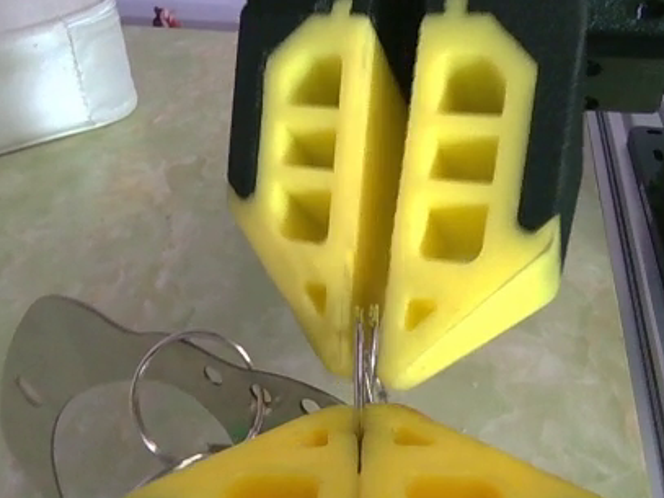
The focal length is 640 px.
- Please compare the spot at 517,363 and the spot at 420,82 and say which is nearer to the camera.
a. the spot at 420,82 b. the spot at 517,363
- a. the spot at 420,82
- Depth reading at the spot at 93,185?
a. 208 millimetres b. 950 millimetres c. 444 millimetres
- c. 444 millimetres
- How far into the scene is the spot at 320,100, counting from the camera?
a. 34 millimetres b. 79 millimetres c. 52 millimetres d. 119 millimetres
- d. 119 millimetres
